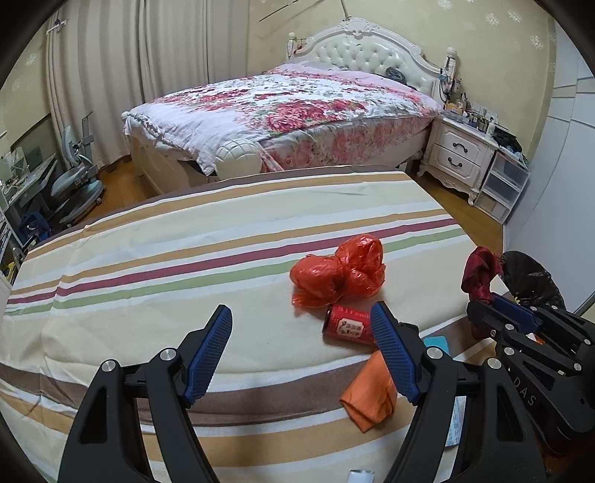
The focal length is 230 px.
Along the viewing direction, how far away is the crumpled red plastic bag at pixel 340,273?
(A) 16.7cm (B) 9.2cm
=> A
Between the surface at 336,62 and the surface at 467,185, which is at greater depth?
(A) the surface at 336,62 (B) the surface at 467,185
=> A
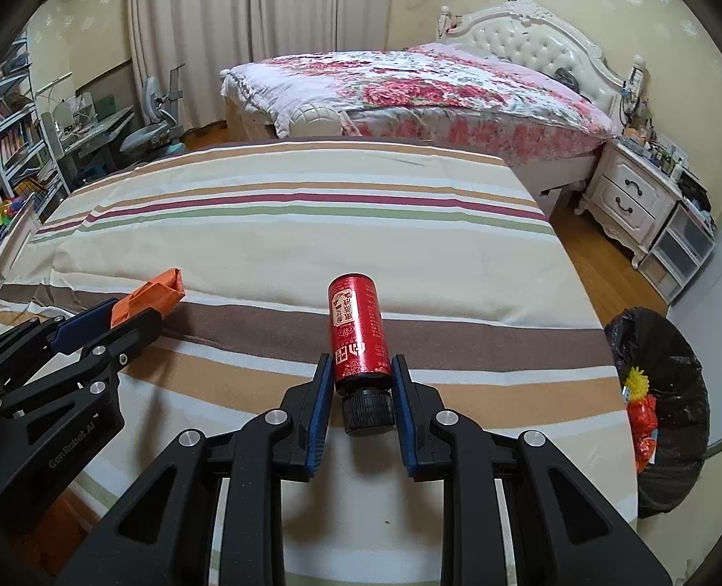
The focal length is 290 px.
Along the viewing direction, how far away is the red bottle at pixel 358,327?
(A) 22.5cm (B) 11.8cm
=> B
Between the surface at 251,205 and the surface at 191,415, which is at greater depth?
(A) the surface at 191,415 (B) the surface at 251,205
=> B
